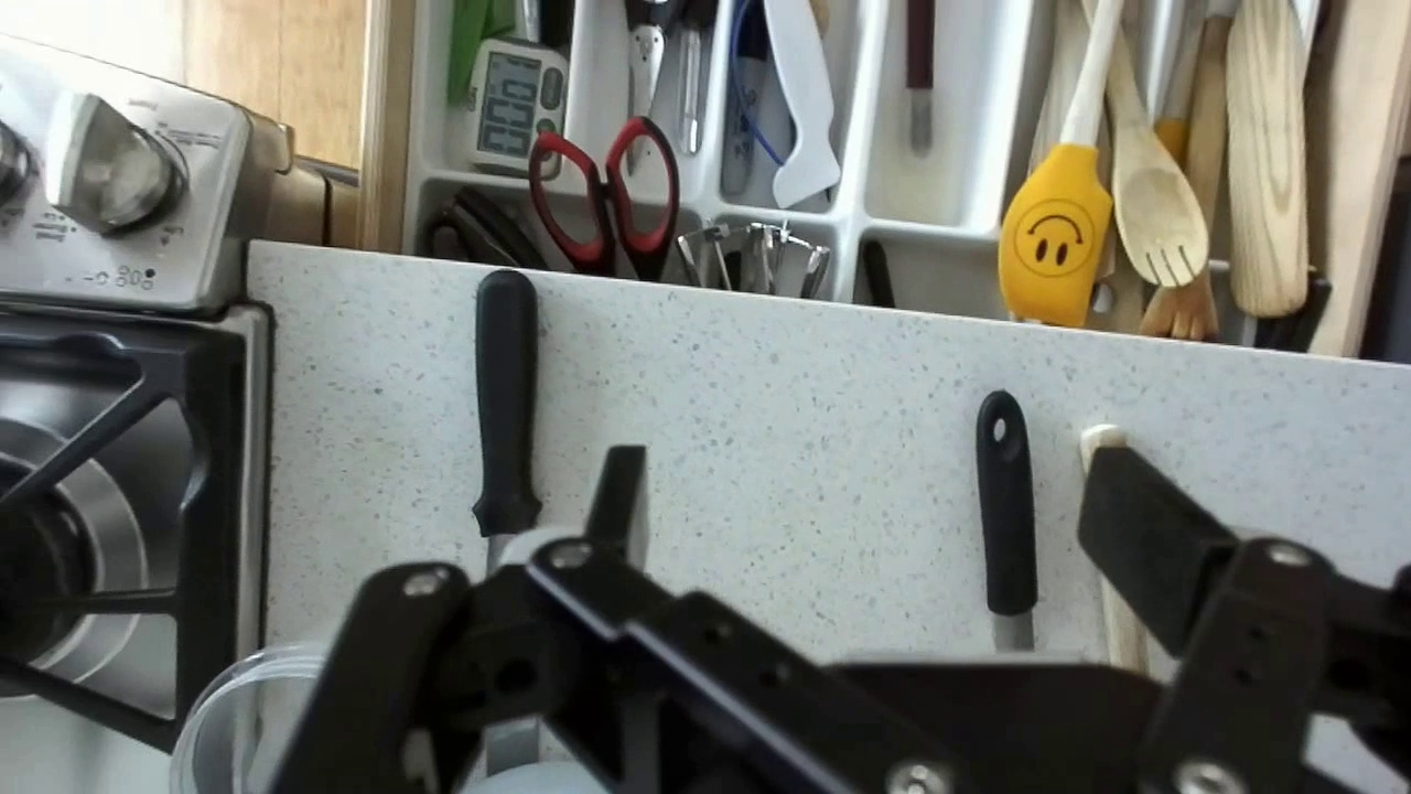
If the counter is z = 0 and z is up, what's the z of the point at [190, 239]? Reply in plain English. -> Its height is 0.023 metres.
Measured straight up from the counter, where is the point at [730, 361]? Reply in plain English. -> Its height is 0.000 metres.
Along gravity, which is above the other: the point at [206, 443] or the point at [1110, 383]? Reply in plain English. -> It's the point at [206, 443].
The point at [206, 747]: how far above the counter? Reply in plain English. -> It's 0.053 metres up.
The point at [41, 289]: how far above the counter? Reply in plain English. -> Its height is 0.034 metres.
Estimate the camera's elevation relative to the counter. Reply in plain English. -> The camera is at 0.419 metres.
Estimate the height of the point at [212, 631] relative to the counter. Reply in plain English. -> Its height is 0.036 metres.
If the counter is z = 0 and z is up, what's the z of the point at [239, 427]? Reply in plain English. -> Its height is 0.019 metres.
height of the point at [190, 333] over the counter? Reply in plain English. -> Its height is 0.030 metres.
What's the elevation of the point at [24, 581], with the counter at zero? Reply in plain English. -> Its height is 0.019 metres.
